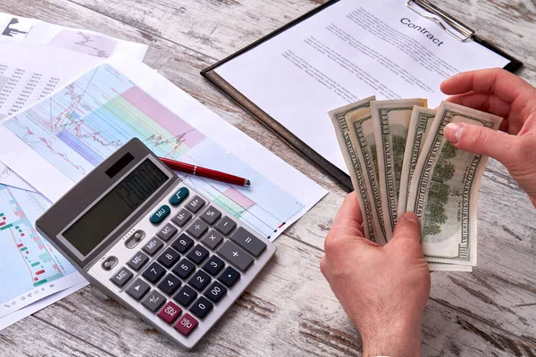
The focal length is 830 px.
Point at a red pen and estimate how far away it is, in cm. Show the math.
Pixel: (205, 172)
Endpoints: (159, 158), (250, 184)
Size in pixels = √((250 - 159)² + (184 - 158)²) = 95 px
True size ≈ 10.1 cm
Distance from the camera = focal length · true size / size in pixels = 830 · 10.1 / 95 = 88.2 cm
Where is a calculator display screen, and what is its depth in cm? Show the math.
Pixel: (115, 207)
Endpoints: (72, 244), (159, 169)
Size in pixels = √((159 - 72)² + (244 - 169)²) = 115 px
True size ≈ 11.3 cm
Distance from the camera = focal length · true size / size in pixels = 830 · 11.3 / 115 = 81.6 cm
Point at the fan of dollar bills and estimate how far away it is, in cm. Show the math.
Pixel: (414, 173)
Endpoints: (366, 98), (475, 264)
Size in pixels = √((475 - 366)² + (264 - 98)²) = 199 px
True size ≈ 19.5 cm
Distance from the camera = focal length · true size / size in pixels = 830 · 19.5 / 199 = 81.3 cm
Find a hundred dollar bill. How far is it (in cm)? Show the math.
Pixel: (449, 189)
Endpoints: (444, 261), (455, 105)
Size in pixels = √((455 - 444)² + (261 - 105)²) = 156 px
True size ≈ 15.3 cm
Distance from the camera = focal length · true size / size in pixels = 830 · 15.3 / 156 = 81.4 cm
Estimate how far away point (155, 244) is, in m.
0.799
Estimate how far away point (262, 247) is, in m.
0.814
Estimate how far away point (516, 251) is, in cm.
85.3
